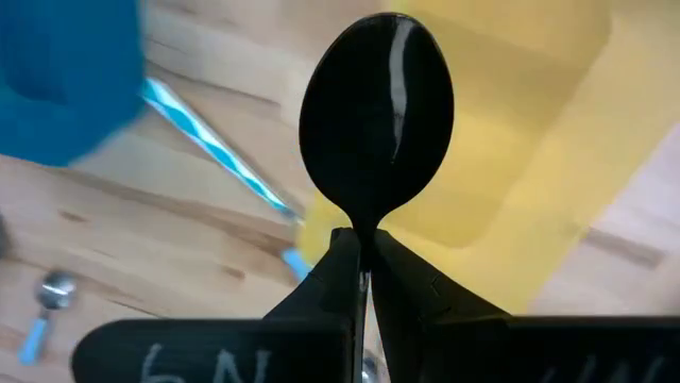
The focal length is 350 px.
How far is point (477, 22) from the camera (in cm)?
18.9
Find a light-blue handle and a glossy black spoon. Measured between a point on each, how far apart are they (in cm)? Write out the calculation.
Light-blue handle: at (29, 352), depth: about 37.2 cm
Glossy black spoon: at (376, 117), depth: about 9.4 cm
Difference across the image: about 39.9 cm
Depth difference = 37.2 - 9.4 = 27.8 cm
Total distance = sqrt(difference across the image^2 + depth difference^2) = sqrt(39.9^2 + 27.8^2) = 48.6 cm
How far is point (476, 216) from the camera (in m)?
0.236
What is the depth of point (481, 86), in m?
0.202
